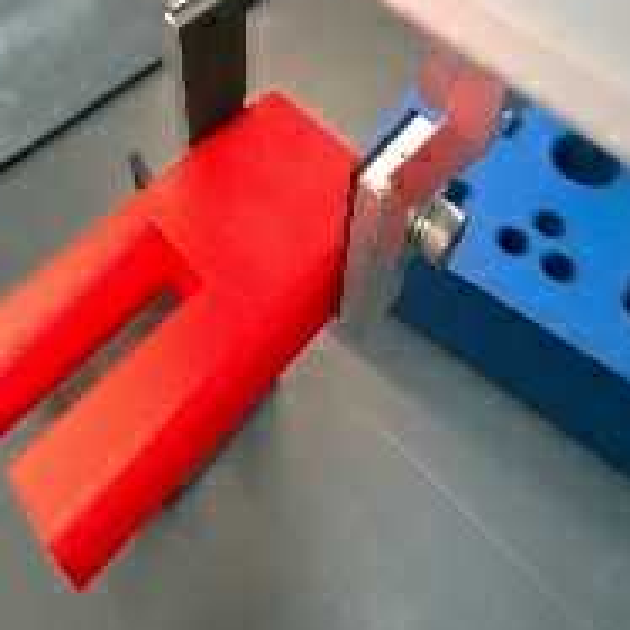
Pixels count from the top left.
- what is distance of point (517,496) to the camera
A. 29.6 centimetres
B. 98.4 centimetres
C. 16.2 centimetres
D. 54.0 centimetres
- A. 29.6 centimetres
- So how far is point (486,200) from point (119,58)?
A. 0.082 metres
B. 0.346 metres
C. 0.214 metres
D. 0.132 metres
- B. 0.346 metres
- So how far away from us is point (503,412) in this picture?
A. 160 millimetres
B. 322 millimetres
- B. 322 millimetres
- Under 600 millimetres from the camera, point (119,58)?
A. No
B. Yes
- B. Yes
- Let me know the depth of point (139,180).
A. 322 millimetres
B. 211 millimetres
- A. 322 millimetres
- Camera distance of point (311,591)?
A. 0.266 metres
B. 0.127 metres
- A. 0.266 metres
